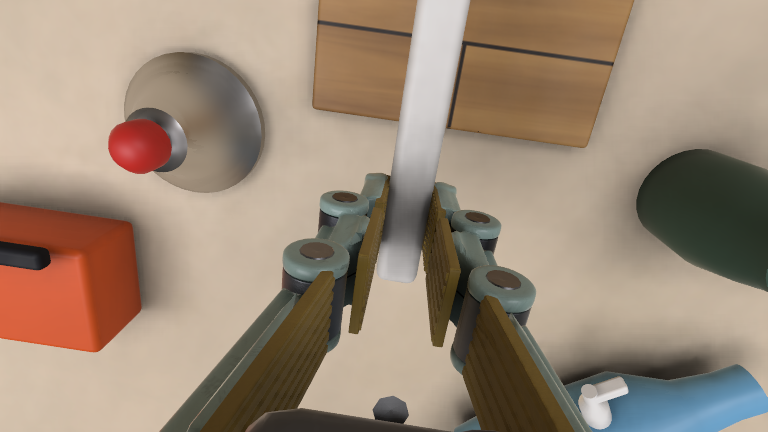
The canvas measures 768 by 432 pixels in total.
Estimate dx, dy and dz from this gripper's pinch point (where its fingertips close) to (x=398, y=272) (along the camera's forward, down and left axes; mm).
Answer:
(15, 26, 3)

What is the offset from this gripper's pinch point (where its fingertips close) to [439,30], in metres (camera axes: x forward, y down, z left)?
(-0.028, -0.082, -0.013)

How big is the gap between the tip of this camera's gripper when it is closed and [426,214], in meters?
0.01

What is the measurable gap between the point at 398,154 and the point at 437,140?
1.9 cm

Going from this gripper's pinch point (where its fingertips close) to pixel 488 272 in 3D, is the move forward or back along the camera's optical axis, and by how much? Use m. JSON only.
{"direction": "back", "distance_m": 0.071}

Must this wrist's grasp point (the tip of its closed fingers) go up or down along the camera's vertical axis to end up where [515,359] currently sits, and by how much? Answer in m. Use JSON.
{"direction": "down", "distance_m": 0.031}

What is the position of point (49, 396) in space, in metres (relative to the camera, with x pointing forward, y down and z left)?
(0.424, 0.183, 0.339)

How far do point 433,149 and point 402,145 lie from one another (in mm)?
15

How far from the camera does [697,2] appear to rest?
0.846 ft

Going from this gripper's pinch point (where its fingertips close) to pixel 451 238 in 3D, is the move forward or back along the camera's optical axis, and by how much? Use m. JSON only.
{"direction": "back", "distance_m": 0.048}

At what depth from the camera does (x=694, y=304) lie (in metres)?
0.34

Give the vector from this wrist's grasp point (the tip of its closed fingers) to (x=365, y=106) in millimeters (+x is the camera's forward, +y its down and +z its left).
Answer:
(78, -78, 23)

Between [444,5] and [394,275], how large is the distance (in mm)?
129

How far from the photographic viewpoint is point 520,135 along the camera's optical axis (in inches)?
11.16

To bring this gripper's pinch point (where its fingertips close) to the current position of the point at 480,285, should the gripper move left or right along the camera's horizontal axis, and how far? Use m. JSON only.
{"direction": "right", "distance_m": 0.019}

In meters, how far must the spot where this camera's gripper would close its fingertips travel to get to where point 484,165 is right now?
0.12

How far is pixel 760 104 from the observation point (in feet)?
0.91

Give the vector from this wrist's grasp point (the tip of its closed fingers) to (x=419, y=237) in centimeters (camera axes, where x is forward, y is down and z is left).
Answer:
(0.8, 0.7, -0.7)

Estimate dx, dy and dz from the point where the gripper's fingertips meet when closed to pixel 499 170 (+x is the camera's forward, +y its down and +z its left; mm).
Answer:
(101, -37, -74)

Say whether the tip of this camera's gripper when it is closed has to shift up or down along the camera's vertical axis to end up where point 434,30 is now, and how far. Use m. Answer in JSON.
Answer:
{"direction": "up", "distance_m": 0.082}
